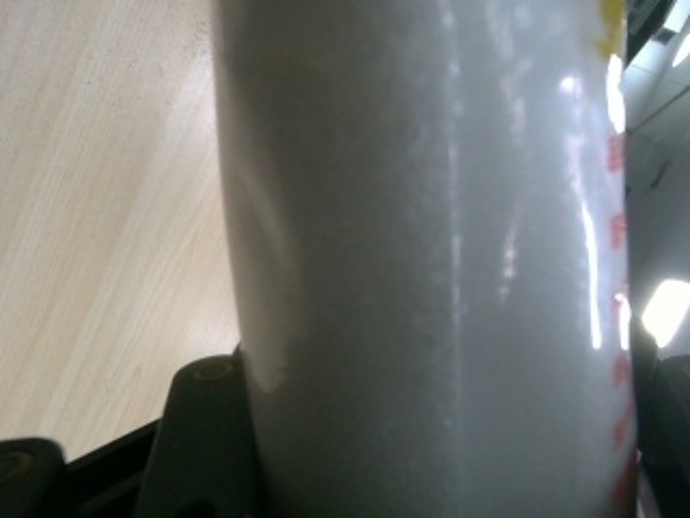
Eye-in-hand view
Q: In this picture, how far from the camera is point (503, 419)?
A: 5.7 cm
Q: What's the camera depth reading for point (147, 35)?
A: 20.7 cm
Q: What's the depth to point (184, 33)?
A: 22.4 cm
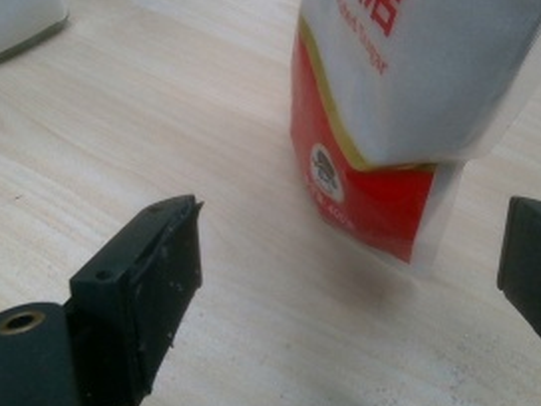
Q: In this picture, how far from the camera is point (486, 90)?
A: 9.2 cm
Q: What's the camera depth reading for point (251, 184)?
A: 19.8 cm
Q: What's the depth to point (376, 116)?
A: 11.8 cm
